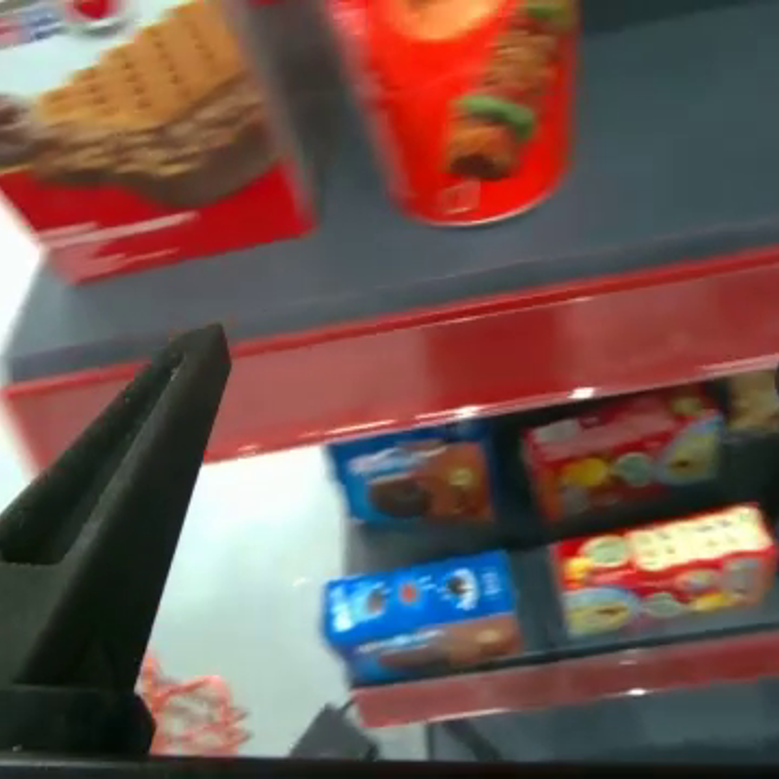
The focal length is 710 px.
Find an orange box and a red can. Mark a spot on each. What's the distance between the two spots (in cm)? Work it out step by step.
Orange box: at (645, 574), depth ≈ 49.6 cm
Red can: at (461, 63), depth ≈ 20.3 cm
Offset in the image plane ≈ 26.0 cm
Depth offset = 49.6 − 20.3 = 29.3 cm
Total distance = √(offset in the image plane² + depth offset²) = √(26.0² + 29.3²) = 39.2 cm
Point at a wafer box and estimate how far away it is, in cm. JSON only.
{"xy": [135, 109], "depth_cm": 21.4}
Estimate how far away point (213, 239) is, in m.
0.25
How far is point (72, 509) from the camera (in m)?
0.09
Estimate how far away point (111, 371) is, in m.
0.24
